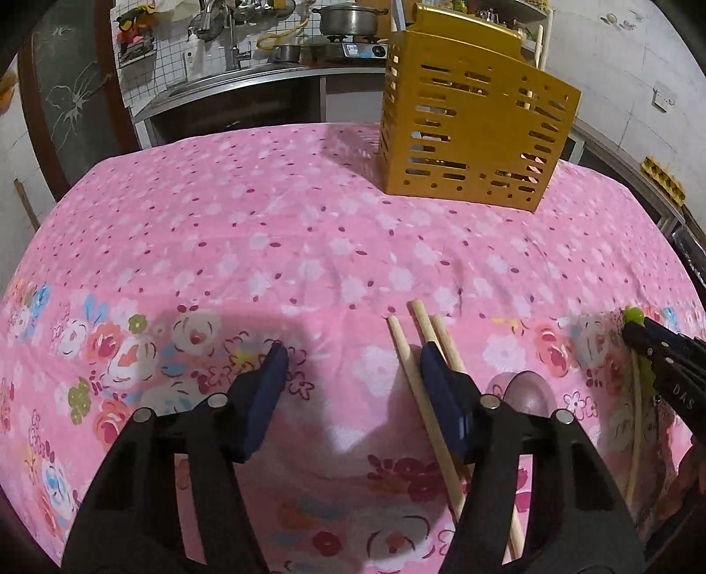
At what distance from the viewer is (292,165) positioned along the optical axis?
231mm

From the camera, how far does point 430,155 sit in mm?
181

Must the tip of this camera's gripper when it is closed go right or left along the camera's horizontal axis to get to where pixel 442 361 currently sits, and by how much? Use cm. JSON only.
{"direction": "right", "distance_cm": 3.5}

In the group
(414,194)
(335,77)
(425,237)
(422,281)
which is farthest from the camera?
(335,77)

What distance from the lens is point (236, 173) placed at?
223 mm

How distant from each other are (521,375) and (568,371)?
0.047m

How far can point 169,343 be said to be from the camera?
0.118m

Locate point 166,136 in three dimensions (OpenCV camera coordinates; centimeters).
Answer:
(-60.5, -47.1, 63.8)

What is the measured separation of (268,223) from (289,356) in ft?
0.321

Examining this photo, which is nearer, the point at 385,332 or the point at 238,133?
the point at 385,332

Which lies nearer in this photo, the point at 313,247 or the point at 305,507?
the point at 305,507

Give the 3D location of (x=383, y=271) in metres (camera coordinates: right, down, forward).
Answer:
(0.018, -0.006, 0.155)

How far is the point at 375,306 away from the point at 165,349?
11.5 cm

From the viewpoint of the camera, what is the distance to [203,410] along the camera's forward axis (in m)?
0.066

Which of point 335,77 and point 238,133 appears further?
point 335,77

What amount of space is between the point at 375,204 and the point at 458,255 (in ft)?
0.233

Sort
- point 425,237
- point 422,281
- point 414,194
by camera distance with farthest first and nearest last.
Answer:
1. point 414,194
2. point 425,237
3. point 422,281

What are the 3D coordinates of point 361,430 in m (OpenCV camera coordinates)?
(0.003, 0.062, 0.101)

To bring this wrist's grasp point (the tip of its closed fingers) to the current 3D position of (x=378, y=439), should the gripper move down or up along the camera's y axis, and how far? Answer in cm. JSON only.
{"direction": "down", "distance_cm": 3.0}

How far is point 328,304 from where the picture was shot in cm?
14.0

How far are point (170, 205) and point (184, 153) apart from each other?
0.128m

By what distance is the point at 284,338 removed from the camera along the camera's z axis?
127 mm

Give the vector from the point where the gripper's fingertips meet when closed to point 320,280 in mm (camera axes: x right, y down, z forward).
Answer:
(-18, -35, 19)

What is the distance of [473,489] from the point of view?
0.143 feet

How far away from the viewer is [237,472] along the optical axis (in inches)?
3.34

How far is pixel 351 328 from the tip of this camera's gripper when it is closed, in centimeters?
1.2

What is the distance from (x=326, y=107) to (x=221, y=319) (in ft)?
3.098
